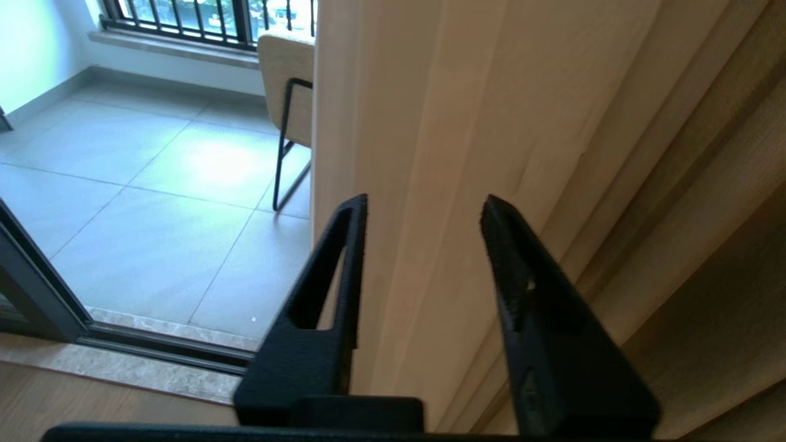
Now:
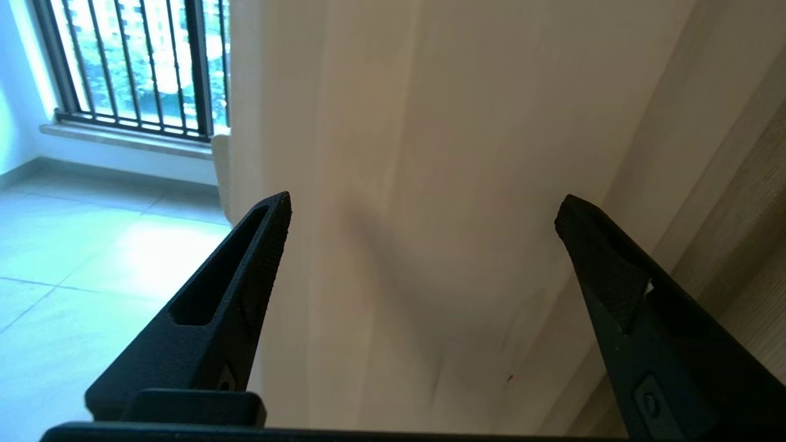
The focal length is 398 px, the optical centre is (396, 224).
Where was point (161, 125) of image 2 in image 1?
[201, 32]
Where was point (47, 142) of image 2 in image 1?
[97, 50]
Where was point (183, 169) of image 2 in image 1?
[226, 77]
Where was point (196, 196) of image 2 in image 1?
[239, 105]
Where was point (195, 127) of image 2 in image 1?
[234, 34]
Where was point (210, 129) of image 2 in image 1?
[249, 37]
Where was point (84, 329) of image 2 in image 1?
[153, 223]
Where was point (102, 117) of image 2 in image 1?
[145, 24]
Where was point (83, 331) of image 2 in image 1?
[153, 225]
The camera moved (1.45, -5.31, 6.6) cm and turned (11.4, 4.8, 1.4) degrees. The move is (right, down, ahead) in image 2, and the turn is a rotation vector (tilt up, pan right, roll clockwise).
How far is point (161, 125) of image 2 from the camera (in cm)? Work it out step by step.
Match in image 1: (201, 32)
Lens distortion: small
Without the rotation = (201, 32) rotated by (-11.4, -4.8, -1.4) degrees = (170, 121)
Disparity in x = 170 - 161 = 9 px, too small to triangulate
Depth by eye: about 221.6 cm
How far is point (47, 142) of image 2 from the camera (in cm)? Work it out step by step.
Match in image 1: (97, 50)
Lens distortion: too large to triangulate
Depth by eye: about 218.3 cm
